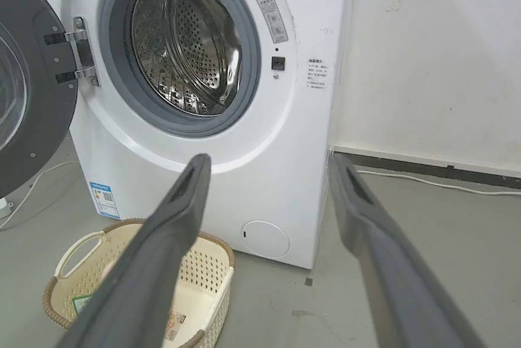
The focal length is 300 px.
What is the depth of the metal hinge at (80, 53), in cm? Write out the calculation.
Actual size ≈ 11.8 cm
Opposite edges: (73, 21), (86, 80)
Apparent size = √((86 − 73)² + (80 − 21)²) = 60 px
Distance from the camera = focal length × actual size ÷ apparent size = 300 × 11.8 ÷ 60 = 59.0 cm
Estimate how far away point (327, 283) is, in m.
0.671
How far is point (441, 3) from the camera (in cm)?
80.6
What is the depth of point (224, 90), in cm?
95.1
